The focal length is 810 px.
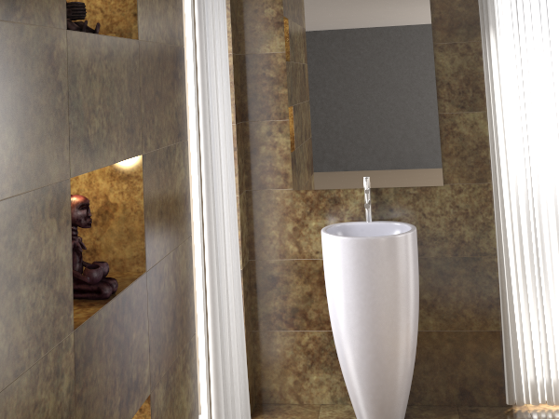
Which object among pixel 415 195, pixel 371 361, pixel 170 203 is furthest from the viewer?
pixel 415 195

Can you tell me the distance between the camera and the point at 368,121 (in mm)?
4209

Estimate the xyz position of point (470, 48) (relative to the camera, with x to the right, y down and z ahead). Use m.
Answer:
(0.98, -0.80, 4.09)

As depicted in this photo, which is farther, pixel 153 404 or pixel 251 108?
pixel 251 108

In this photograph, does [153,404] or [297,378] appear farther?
[297,378]

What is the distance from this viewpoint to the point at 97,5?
2.50 meters

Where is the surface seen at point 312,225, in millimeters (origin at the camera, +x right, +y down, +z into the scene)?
(170, 75, 4344)

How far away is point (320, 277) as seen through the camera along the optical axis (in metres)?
4.38

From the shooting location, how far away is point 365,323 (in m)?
3.94

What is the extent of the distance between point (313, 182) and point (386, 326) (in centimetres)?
80

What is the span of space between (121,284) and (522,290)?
7.87 ft

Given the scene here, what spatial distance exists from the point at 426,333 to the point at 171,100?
2.08 metres

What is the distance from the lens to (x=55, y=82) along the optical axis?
1.87 metres

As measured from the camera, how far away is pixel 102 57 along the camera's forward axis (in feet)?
7.15

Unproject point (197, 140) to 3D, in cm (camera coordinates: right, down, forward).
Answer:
(-41, -34, 413)

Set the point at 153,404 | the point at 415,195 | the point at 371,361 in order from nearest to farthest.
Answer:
the point at 153,404 → the point at 371,361 → the point at 415,195

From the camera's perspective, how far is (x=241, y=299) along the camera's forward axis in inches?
152

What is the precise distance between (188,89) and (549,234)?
1.91 m

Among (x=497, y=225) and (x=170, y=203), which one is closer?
(x=170, y=203)

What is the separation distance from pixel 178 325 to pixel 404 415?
1.61m

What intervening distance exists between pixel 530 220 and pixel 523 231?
8cm

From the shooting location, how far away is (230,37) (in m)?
4.04

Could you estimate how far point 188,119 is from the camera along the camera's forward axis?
410 cm
